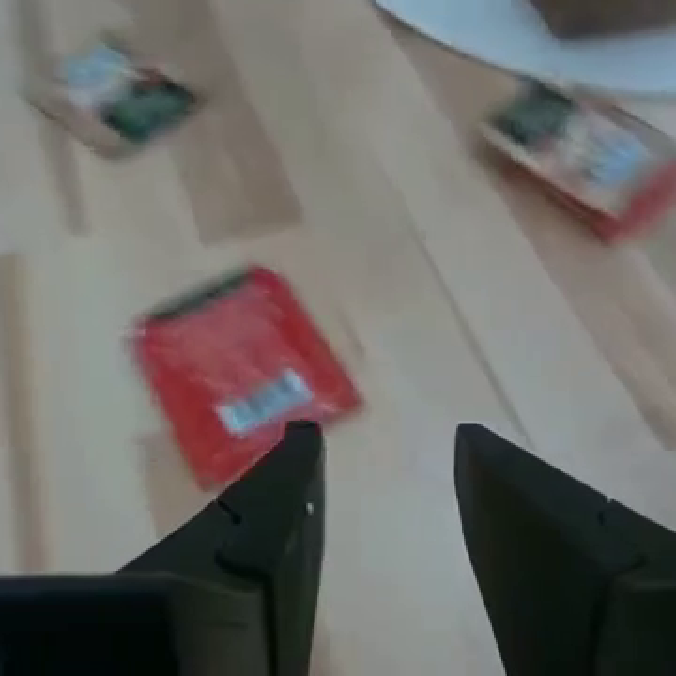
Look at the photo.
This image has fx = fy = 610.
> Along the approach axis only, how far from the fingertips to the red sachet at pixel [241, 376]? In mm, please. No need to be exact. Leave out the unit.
110
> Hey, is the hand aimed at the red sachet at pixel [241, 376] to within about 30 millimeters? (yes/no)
no
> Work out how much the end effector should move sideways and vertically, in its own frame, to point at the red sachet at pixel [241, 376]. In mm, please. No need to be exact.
44 to the left, 35 down
